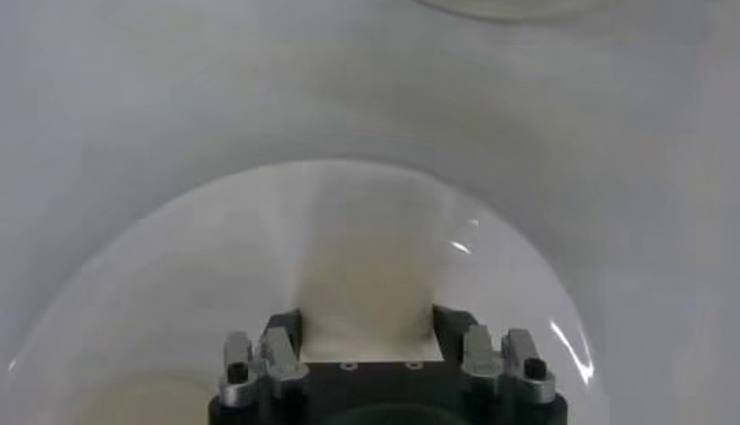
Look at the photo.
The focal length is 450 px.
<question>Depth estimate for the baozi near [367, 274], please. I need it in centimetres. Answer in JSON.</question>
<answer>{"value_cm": 23.9}</answer>
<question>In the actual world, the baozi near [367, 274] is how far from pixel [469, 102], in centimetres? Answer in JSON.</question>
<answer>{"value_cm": 11.8}</answer>
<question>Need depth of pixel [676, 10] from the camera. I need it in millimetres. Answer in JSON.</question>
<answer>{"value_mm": 306}</answer>
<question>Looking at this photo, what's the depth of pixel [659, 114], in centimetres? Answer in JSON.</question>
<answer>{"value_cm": 30.0}</answer>
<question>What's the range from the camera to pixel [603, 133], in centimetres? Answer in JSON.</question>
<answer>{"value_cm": 29.0}</answer>
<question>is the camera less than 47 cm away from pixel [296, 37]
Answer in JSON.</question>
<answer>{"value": true}</answer>
